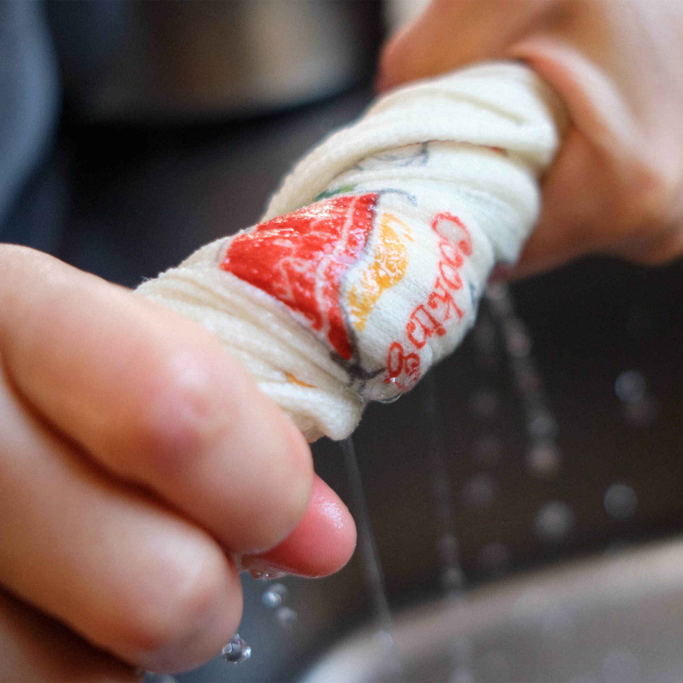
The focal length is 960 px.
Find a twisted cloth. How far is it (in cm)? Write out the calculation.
Location: (376, 246)
Edges: (246, 366), (546, 89)
Size in the image = sqrt((546 - 246)^2 + (366 - 89)^2) = 408 px
True size: about 8.5 cm
Distance = focal length * true size / size in the image = 960 * 8.5 / 408 = 20.0 cm
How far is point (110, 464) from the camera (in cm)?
15.9
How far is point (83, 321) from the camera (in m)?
0.159
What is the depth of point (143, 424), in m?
0.154
